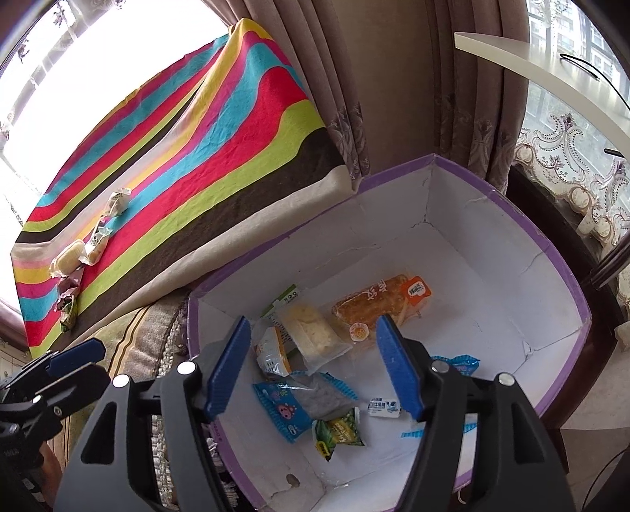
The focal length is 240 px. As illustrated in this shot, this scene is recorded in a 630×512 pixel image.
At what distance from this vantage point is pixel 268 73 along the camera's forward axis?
0.217 metres

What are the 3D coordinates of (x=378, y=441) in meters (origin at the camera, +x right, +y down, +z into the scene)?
(0.068, 0.193, 0.198)

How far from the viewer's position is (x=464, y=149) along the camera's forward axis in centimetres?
59.3

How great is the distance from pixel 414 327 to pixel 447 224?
136 mm

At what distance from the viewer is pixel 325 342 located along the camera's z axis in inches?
8.86

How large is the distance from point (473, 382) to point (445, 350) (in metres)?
0.191

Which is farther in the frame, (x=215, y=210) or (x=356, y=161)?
(x=356, y=161)

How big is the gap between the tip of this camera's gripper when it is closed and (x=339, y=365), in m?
0.136

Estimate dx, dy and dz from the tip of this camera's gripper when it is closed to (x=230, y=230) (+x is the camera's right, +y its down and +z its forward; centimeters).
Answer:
(-7.6, -6.2, 7.7)

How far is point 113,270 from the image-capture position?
0.245 metres

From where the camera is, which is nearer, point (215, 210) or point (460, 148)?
point (215, 210)

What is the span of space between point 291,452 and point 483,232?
1.041 ft

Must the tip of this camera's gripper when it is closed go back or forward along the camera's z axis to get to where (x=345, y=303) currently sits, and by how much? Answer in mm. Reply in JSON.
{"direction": "forward", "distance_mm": 116}

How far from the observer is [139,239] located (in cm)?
25.5

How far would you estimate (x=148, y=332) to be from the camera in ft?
0.570

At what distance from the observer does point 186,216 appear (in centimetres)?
24.0

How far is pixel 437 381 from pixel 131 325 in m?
0.243

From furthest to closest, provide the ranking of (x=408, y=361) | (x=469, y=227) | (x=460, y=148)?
(x=460, y=148) > (x=469, y=227) > (x=408, y=361)

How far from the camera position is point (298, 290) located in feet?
0.986

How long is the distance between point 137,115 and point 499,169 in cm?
104.6

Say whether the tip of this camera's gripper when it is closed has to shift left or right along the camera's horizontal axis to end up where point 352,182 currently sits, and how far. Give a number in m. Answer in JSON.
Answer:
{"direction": "right", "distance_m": 0.033}

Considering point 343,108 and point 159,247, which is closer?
point 159,247

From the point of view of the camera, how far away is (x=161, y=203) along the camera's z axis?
276 millimetres

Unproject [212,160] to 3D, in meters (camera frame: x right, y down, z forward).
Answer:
(-0.137, -0.131, 0.284)

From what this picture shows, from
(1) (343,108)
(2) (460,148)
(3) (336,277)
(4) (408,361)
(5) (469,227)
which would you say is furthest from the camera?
(2) (460,148)

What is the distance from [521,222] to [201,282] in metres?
0.312

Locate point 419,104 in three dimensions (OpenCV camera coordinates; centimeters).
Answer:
(34.1, -50.2, 61.9)
